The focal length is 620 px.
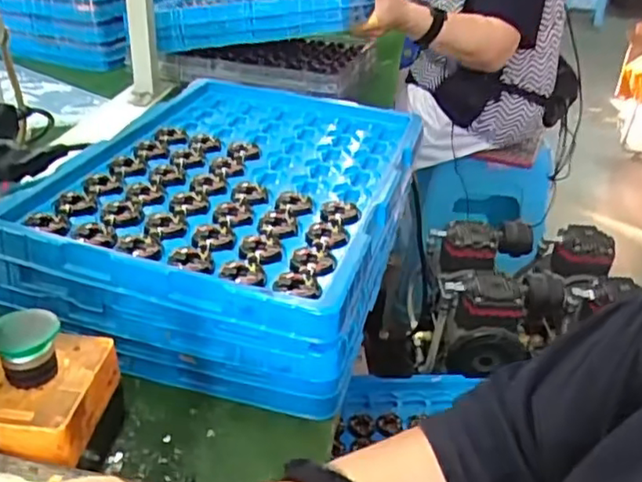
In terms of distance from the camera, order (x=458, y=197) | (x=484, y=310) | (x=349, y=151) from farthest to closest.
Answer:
(x=458, y=197) > (x=484, y=310) > (x=349, y=151)

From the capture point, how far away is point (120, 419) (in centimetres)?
41.3

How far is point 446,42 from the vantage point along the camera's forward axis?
1.15m

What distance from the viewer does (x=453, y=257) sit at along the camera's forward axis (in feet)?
3.41

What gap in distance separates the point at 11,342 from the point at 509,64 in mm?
1242

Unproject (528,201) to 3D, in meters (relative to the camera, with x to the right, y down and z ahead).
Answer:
(0.529, -0.101, 1.589)

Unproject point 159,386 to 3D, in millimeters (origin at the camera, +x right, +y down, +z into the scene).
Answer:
(-117, 105, 446)

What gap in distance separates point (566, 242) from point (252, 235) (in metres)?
0.77

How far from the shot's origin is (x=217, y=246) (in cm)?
45.4

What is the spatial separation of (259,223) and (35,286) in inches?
6.69

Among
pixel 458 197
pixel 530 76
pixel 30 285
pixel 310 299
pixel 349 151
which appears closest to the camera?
pixel 310 299

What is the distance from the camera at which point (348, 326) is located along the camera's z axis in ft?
1.39

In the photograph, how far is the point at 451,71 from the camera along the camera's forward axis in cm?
141.4

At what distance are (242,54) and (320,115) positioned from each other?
1.238 feet

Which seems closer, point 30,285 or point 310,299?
point 310,299

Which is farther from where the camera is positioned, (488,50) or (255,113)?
(488,50)

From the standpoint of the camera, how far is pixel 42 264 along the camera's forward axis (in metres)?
0.43

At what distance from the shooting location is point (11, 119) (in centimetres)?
55.8

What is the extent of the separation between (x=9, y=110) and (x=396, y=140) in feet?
1.23

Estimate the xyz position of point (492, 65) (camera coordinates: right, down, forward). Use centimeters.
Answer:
(34.7, -35.5, 126.0)

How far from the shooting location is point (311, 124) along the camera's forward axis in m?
0.67

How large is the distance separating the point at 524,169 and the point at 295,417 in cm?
123.1

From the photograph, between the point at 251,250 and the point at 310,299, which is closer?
the point at 310,299
